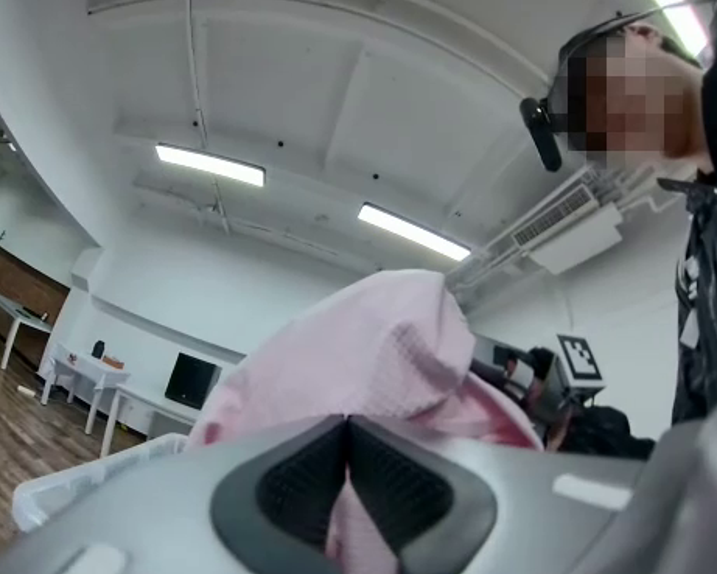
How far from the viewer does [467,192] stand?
221.6 cm

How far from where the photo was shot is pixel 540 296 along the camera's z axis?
99.41 inches

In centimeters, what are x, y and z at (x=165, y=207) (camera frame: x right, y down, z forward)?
(-296.0, -127.1, 288.0)

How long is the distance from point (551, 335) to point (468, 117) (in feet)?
7.79

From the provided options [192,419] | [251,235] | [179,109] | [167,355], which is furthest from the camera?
[251,235]

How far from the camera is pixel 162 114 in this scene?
1.81 m

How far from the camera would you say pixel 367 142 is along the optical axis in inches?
81.30

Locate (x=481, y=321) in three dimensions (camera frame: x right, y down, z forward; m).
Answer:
(1.881, 0.510, 3.370)

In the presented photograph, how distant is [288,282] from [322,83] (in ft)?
7.68

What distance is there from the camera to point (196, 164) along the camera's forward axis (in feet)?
5.86

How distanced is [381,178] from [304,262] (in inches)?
62.90

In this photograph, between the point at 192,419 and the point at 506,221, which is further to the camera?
the point at 506,221

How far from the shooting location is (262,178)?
1.90 metres

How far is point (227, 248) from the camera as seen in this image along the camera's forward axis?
3.02m

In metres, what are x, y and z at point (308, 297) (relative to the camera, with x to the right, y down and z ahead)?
(-0.673, 0.147, 3.121)

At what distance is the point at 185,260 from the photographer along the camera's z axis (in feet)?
9.03

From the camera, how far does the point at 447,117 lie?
68.13 inches

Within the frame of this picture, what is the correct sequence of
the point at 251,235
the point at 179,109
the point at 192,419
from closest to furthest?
1. the point at 192,419
2. the point at 179,109
3. the point at 251,235

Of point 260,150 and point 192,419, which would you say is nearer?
point 192,419

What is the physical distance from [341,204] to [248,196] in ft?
4.05

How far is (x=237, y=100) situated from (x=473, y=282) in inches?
136.93

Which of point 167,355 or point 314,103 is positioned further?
point 167,355

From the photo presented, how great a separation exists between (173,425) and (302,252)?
2830 mm
